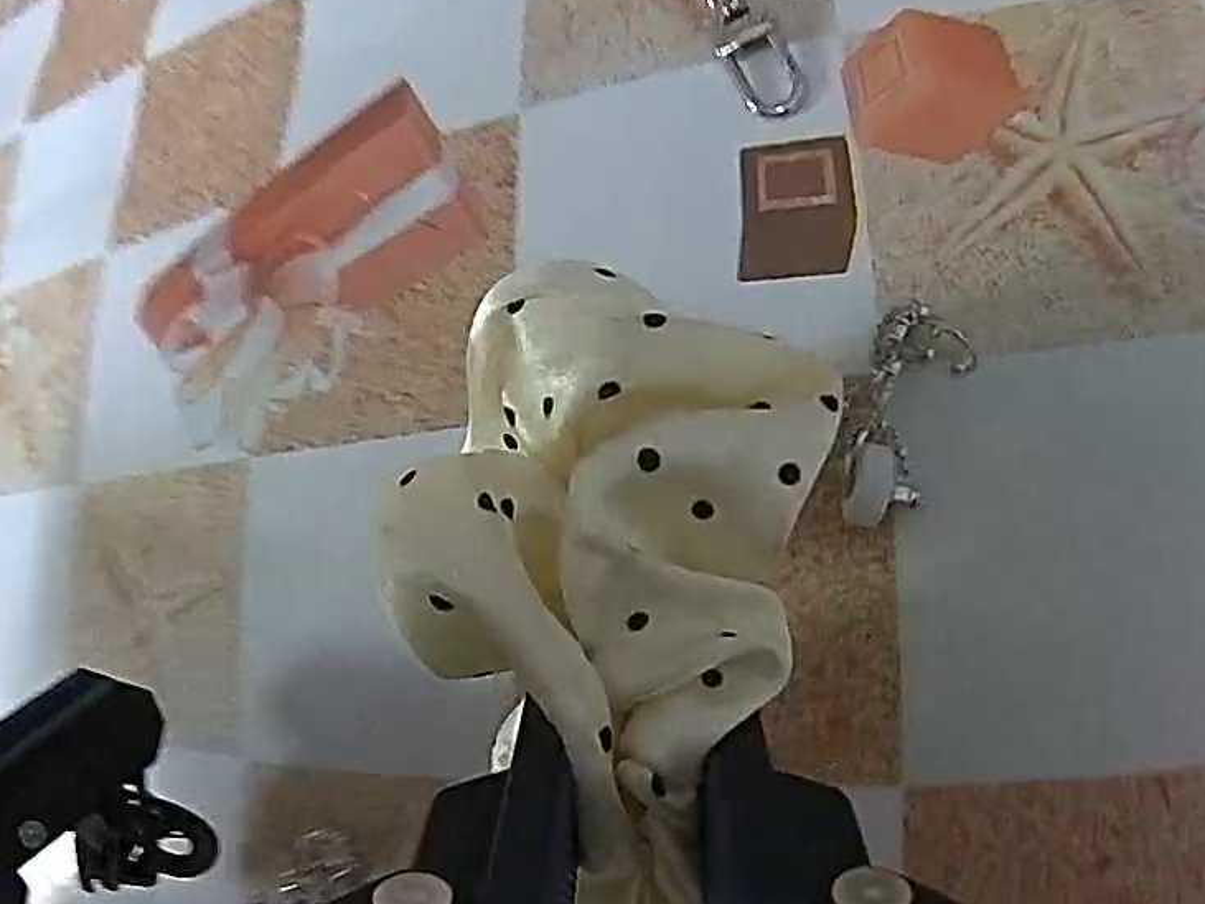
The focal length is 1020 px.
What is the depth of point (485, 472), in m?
0.118
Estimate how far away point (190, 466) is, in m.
0.216
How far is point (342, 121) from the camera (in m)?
0.218
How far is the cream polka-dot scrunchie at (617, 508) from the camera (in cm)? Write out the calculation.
Actual size ≈ 4.5 cm
Edge pixels: (396, 623), (776, 694)
Size in the image = sqrt((776 - 396)^2 + (694 - 623)^2) = 387 px
Depth = focal length * actual size / size in the image = 1020 * 4.5 / 387 = 11.9 cm
